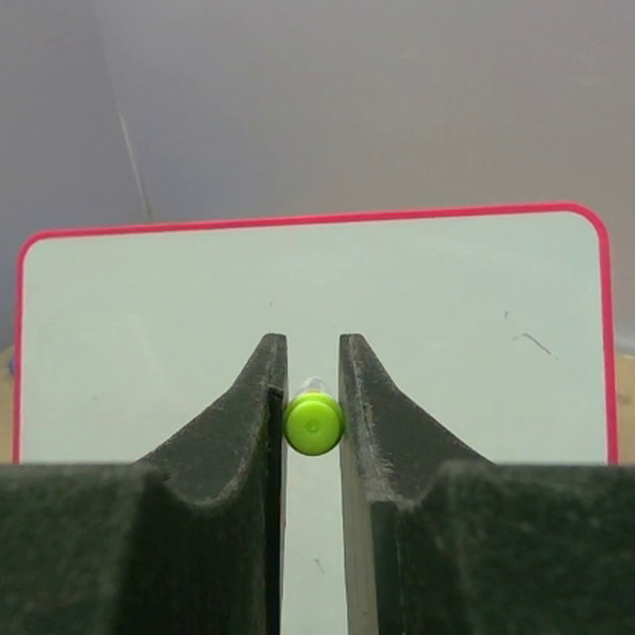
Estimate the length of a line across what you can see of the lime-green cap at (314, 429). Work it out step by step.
True span ≈ 1.0 cm
Edge pixels: (314, 392), (314, 455)
Apparent span = 455 - 392 = 63 px
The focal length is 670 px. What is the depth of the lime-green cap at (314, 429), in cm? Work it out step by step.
Distance from the camera = focal length · true span / apparent span = 670 · 1.0 / 63 = 10.6 cm
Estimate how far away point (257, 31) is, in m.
0.771
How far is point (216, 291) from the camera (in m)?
0.460
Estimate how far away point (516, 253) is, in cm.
41.3
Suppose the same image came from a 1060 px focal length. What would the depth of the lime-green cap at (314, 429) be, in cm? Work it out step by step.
Distance from the camera = focal length · true span / apparent span = 1060 · 1.0 / 63 = 16.8 cm
